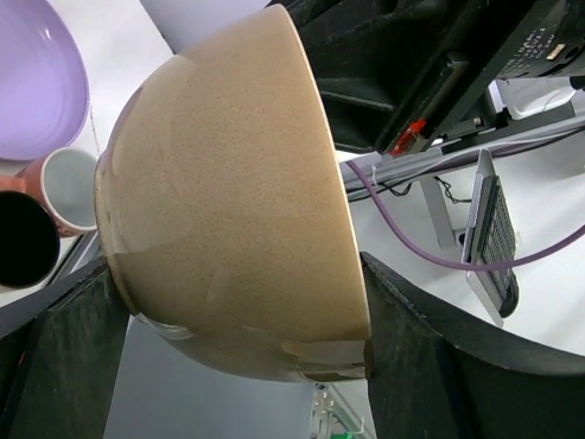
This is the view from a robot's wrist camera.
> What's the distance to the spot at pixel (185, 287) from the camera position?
4.1 inches
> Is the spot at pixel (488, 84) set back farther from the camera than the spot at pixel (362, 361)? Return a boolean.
True
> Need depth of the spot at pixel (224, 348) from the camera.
4.4 inches
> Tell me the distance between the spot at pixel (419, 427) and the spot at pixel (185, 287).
2.2 inches
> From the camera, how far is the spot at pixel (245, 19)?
4.8 inches
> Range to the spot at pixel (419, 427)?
3.5 inches
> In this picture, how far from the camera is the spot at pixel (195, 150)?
3.9 inches
